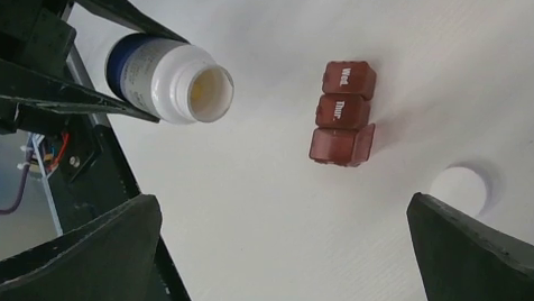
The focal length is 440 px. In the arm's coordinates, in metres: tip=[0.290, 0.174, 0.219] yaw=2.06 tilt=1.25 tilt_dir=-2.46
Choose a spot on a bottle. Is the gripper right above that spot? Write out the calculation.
Bottle: at (171, 79)
Where the gripper would land: (430, 251)
Offset right in the picture ≈ -0.100 m
Offset up in the picture ≈ 0.091 m
Picture right, in the arm's axes = (cos(yaw), sin(yaw)) = (cos(2.06), sin(2.06)) = (-0.470, 0.883)
Picture up, in the arm's axes = (-sin(yaw), cos(yaw)) = (-0.883, -0.470)
Move = offset right * picture right + offset up * picture up = -0.100 * (-0.470, 0.883) + 0.091 * (-0.883, -0.470) = (-0.033, -0.131) m
Goal = tip + move = (0.290, 0.174) + (-0.033, -0.131) = (0.257, 0.043) m
Length of the move = sqrt((-0.033)^2 + (-0.131)^2) = 0.135 m
Lined up (within 0.02 m)? 0.135 >= 0.02, so no
